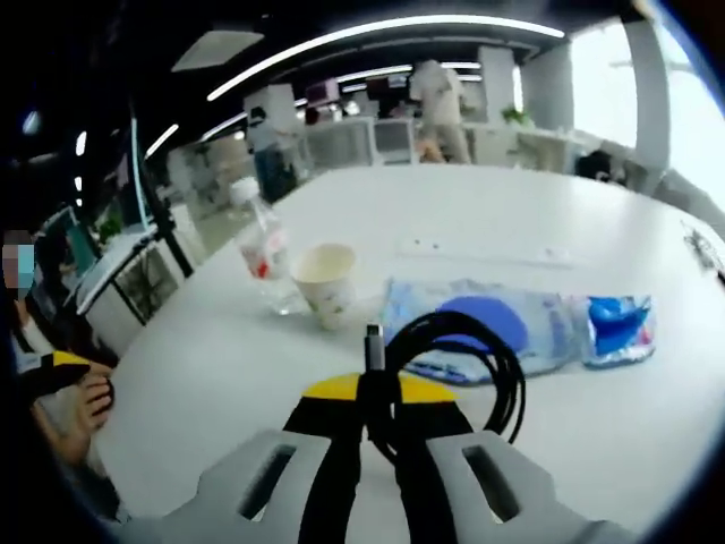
which is nearer, the point at (x=543, y=342) or the point at (x=423, y=103) -> The point at (x=543, y=342)
Between the point at (x=255, y=391) and the point at (x=301, y=136), what's the distance? -> 1.394 metres
am i right that the point at (x=320, y=236) is further from camera than the point at (x=393, y=192) -> No
